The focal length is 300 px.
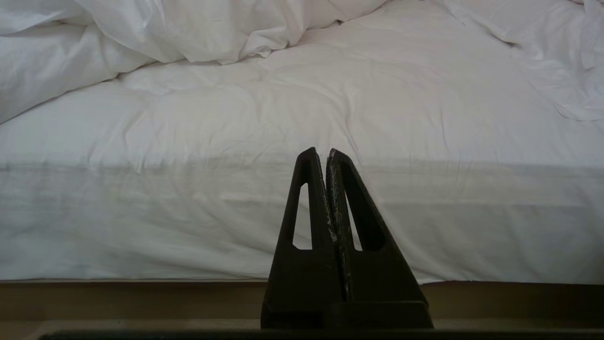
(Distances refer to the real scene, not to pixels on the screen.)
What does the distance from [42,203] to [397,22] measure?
34.88 inches

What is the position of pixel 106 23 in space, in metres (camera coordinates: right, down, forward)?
(-0.302, -0.226, 0.473)

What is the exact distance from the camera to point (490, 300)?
2.225ft

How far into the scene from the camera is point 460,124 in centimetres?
40.8

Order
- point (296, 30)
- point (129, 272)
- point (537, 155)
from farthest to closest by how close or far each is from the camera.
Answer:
1. point (296, 30)
2. point (129, 272)
3. point (537, 155)

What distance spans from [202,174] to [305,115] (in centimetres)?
16.0

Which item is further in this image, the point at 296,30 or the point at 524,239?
the point at 296,30

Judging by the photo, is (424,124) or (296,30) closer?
(424,124)

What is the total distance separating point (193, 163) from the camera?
0.403 m

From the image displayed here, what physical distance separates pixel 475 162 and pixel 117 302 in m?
0.809

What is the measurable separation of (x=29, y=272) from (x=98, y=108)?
0.983 feet

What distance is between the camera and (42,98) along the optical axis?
0.441 metres

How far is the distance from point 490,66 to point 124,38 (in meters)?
0.634

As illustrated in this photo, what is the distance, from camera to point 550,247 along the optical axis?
1.423 feet

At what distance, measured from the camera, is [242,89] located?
0.478m

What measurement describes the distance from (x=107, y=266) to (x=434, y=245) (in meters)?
0.510

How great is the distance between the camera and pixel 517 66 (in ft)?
1.778

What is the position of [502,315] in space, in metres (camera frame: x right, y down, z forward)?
(0.487, 0.354, 0.723)

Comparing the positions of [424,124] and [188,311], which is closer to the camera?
[424,124]

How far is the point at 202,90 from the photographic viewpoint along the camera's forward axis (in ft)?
1.600

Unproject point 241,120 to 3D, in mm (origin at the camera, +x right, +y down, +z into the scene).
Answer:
(-82, -68, 422)

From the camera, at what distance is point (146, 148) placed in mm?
409

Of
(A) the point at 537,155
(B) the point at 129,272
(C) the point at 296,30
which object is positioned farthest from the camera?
(C) the point at 296,30
